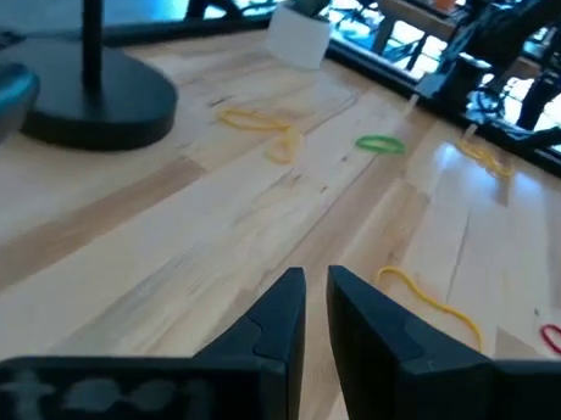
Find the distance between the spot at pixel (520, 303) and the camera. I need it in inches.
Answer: In camera coordinates, the spot at pixel (520, 303) has a depth of 13.5 inches.
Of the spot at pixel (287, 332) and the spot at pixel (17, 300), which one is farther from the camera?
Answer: When the spot at pixel (17, 300) and the spot at pixel (287, 332) are compared by camera distance, the farther is the spot at pixel (17, 300).
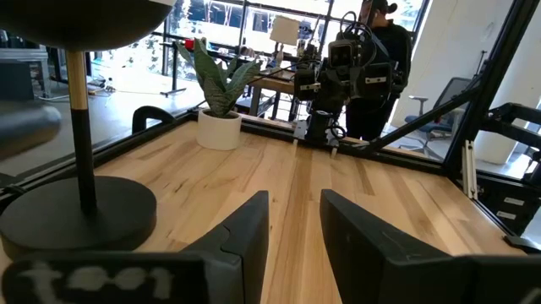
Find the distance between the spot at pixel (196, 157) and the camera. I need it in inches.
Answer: In camera coordinates, the spot at pixel (196, 157) has a depth of 22.4 inches.
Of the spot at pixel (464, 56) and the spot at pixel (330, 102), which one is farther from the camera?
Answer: When the spot at pixel (330, 102) and the spot at pixel (464, 56) are compared by camera distance, the farther is the spot at pixel (464, 56).
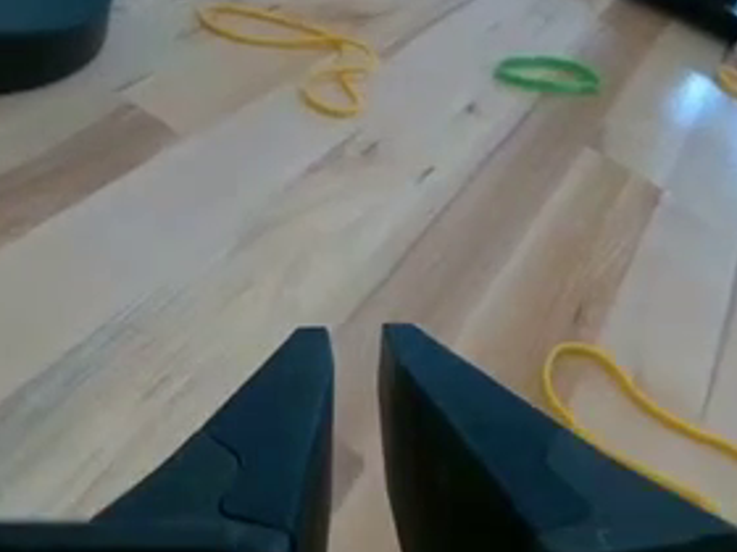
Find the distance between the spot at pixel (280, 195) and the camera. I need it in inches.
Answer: In camera coordinates, the spot at pixel (280, 195) has a depth of 13.3 inches.
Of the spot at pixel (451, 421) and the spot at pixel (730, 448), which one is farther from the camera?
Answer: When the spot at pixel (730, 448) and the spot at pixel (451, 421) are compared by camera distance, the farther is the spot at pixel (730, 448).
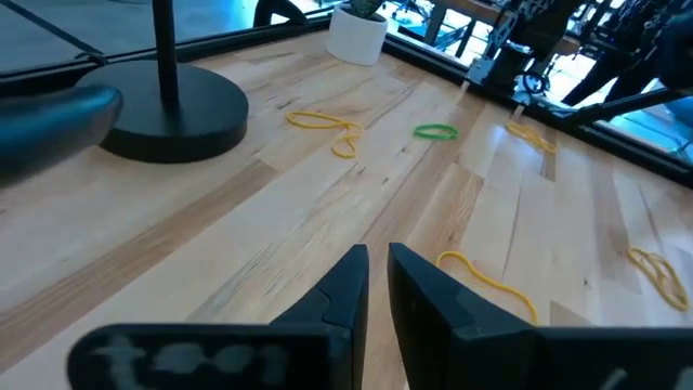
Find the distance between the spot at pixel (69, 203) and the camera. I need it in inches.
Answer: In camera coordinates, the spot at pixel (69, 203) has a depth of 9.9 inches.
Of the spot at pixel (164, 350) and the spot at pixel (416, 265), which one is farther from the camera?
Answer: When the spot at pixel (416, 265) and the spot at pixel (164, 350) are compared by camera distance, the farther is the spot at pixel (416, 265).
